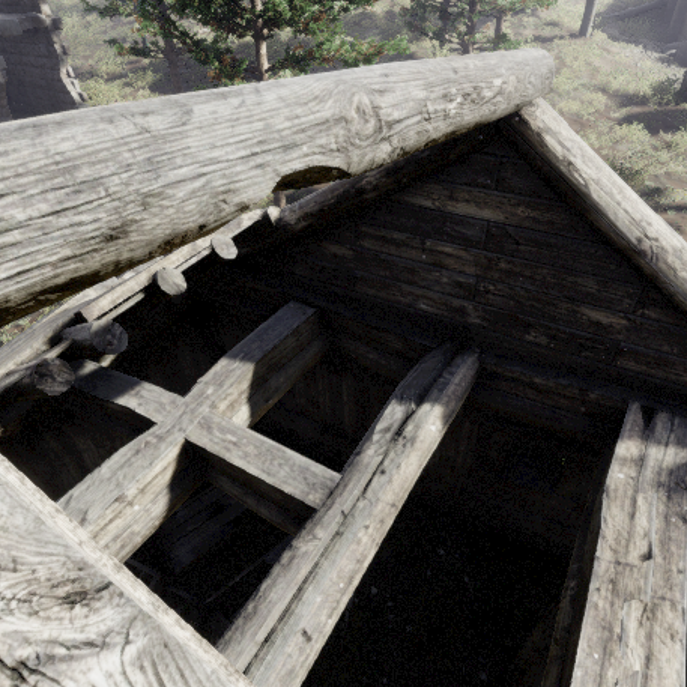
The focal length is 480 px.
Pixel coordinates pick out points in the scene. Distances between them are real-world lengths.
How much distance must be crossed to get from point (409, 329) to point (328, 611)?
338 centimetres

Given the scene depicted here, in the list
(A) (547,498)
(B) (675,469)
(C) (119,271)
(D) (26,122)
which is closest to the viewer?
(D) (26,122)

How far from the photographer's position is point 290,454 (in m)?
4.38

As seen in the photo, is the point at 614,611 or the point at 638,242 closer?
the point at 614,611

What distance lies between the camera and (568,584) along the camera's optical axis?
3.79 m

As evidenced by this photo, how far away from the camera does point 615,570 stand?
3384mm

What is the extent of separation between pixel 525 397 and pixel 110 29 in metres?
35.0

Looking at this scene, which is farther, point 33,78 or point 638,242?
point 33,78

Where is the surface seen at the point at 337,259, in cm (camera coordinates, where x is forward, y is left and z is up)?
(594, 7, 101)

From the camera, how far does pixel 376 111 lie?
2.22m

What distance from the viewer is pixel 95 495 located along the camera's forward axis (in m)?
4.08

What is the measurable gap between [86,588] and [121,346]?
10.8ft

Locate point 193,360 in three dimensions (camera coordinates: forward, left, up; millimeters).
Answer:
(8372, 2592, -307)

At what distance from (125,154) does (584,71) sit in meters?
26.7

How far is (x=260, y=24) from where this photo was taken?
10937 mm

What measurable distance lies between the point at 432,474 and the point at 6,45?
25.4m

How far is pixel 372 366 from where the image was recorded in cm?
641

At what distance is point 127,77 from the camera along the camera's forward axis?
76.6 ft

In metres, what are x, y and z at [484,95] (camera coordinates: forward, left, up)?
(3.14, -0.91, 1.58)

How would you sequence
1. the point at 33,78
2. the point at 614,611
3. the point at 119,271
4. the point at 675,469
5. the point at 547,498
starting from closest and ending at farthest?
the point at 119,271 → the point at 614,611 → the point at 675,469 → the point at 547,498 → the point at 33,78

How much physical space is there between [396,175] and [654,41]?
30482mm

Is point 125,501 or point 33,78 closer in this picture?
point 125,501

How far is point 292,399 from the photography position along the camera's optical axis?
27.5ft
